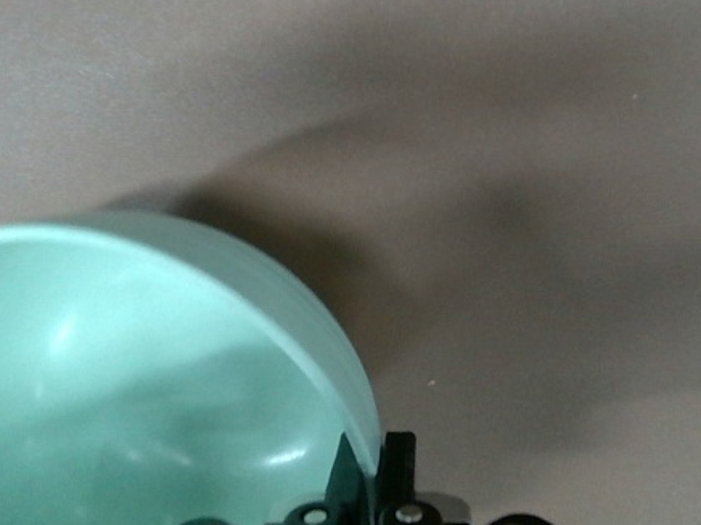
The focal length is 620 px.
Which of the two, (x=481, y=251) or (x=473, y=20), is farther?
(x=481, y=251)

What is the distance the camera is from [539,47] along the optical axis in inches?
5.45

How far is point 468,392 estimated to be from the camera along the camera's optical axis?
0.19 m

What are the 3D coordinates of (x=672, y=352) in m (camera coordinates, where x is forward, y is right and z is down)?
(0.160, 0.087, 0.024)

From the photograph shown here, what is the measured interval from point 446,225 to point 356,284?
0.03 metres

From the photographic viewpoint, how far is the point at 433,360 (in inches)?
7.31

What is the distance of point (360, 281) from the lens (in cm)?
18.2

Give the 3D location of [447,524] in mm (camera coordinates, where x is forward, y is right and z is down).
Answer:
(122, 19, 51)

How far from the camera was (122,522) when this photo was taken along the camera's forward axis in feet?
0.67

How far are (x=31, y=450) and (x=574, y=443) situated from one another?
162 mm

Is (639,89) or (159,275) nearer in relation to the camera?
(639,89)

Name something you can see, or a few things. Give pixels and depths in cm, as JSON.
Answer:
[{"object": "green bowl", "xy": [94, 382], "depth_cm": 20.3}]

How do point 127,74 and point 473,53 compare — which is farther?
point 127,74

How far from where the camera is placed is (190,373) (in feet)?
0.68

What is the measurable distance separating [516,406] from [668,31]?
0.11 m

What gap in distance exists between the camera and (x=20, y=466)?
19.4 centimetres

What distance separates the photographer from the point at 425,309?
0.18 m

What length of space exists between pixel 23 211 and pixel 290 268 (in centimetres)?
9.1
